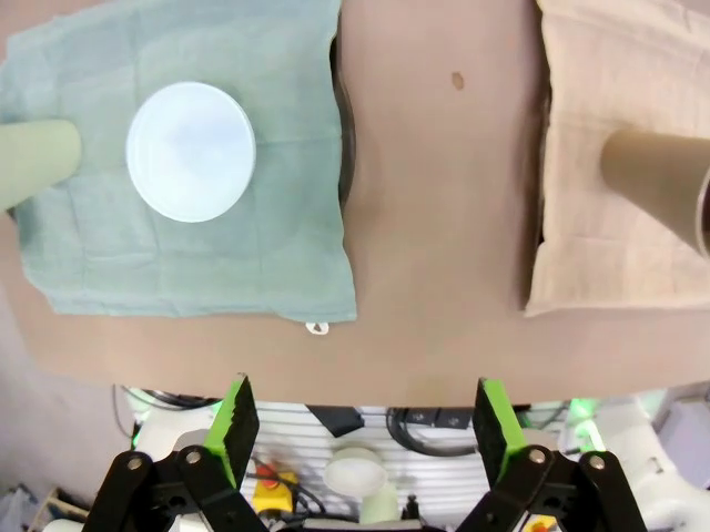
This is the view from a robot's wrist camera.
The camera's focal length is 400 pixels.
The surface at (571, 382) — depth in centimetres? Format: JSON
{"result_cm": 44.1}

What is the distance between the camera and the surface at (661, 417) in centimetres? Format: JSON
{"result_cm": 160.7}

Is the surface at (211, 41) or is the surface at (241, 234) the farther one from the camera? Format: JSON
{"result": "surface at (241, 234)"}

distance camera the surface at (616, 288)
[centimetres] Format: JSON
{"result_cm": 36.2}

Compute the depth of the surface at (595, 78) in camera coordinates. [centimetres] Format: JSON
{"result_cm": 29.0}

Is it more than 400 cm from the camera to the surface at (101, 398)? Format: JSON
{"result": false}

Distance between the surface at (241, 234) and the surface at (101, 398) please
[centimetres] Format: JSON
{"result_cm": 197.8}

